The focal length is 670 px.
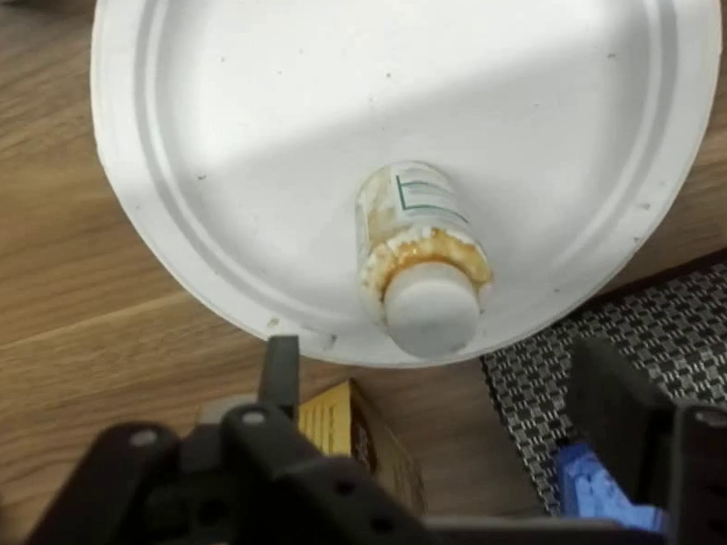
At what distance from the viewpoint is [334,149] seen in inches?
10.52

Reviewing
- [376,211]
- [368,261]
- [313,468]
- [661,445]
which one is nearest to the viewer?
[313,468]

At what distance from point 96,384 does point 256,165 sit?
0.139 meters

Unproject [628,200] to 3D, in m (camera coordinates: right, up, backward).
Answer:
(0.099, 0.027, -0.260)

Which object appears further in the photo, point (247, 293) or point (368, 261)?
point (247, 293)

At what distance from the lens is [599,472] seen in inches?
9.34

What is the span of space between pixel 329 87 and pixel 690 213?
154mm

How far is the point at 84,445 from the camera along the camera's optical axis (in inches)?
13.18

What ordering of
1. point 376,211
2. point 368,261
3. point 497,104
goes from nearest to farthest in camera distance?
1. point 368,261
2. point 376,211
3. point 497,104

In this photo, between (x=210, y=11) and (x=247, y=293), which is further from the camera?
(x=247, y=293)

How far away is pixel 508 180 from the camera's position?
0.897ft

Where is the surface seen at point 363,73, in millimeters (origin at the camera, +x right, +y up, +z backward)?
(0, 75, -255)

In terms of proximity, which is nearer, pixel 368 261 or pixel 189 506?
pixel 189 506

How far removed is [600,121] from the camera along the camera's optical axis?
261 millimetres

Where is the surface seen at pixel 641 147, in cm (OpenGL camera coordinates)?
(10.1, 4.5, -25.4)

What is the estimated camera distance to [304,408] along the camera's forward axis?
316mm

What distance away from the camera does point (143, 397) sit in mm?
322

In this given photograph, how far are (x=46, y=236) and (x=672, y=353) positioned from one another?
0.252 meters

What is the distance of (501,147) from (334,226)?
0.074 metres

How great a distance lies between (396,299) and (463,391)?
152 mm

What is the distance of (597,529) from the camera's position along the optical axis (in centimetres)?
9.8

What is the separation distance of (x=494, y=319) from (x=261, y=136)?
0.399 ft

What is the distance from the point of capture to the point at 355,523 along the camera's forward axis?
0.087 m
